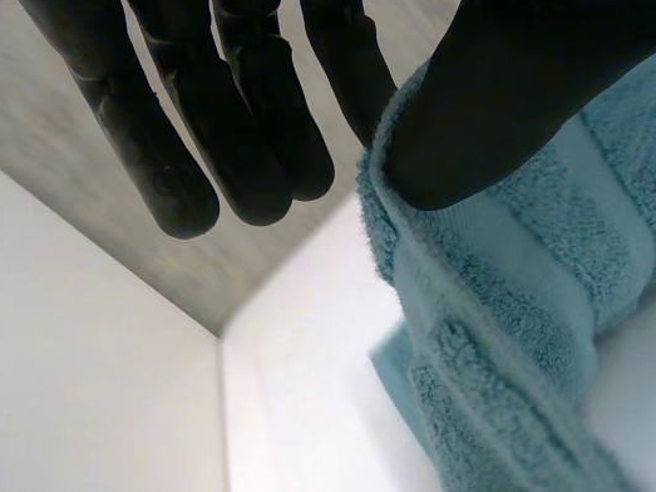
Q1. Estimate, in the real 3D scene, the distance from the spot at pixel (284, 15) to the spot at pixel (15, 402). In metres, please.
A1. roughly 0.555 m

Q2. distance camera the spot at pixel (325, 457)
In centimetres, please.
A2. roughly 41.4 cm

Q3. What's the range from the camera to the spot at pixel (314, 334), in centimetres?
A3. roughly 56.5 cm

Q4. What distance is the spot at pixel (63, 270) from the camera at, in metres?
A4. roughly 0.580 m

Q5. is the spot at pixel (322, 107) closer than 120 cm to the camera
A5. yes

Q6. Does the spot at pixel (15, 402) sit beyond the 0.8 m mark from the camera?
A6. no

